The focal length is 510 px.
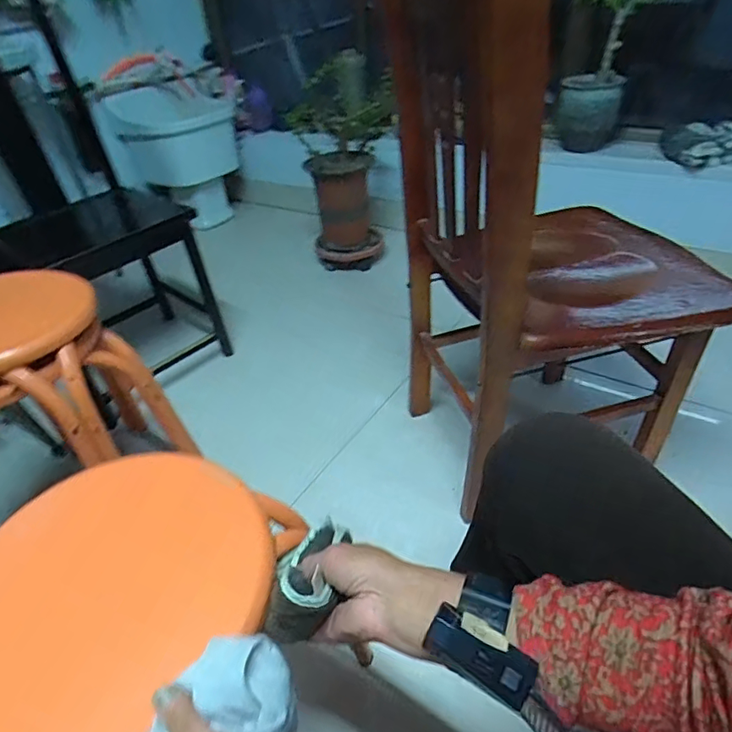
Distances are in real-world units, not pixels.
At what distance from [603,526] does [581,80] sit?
1.485m

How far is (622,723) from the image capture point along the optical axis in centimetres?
33.3

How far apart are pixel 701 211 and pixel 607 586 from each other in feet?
4.596

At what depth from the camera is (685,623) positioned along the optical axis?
0.333m

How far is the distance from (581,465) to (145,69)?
7.612 feet

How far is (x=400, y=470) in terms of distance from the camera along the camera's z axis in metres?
1.083

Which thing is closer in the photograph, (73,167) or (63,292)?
(63,292)

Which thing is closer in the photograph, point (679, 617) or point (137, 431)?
point (679, 617)

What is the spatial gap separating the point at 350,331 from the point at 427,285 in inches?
28.68

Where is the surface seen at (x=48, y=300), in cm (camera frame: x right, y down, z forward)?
(-52.1, -10.7, 81.4)

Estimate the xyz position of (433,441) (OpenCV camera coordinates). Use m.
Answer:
(0.154, 0.173, 1.165)

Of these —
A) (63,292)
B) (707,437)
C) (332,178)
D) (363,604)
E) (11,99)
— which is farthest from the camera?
(332,178)

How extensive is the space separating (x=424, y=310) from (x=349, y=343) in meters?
0.683

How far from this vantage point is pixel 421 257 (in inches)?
37.88

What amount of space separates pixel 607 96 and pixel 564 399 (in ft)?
3.482

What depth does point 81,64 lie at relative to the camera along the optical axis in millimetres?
2193

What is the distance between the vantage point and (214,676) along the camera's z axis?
341 millimetres

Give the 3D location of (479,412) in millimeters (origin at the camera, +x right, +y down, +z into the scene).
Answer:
(172, 71, 778)

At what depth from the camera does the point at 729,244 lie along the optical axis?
1419mm

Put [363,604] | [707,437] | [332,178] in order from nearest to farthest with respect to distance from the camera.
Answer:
[363,604] < [707,437] < [332,178]

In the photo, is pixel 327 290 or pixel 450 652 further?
pixel 327 290

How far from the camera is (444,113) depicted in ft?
2.262

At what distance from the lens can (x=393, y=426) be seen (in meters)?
1.168
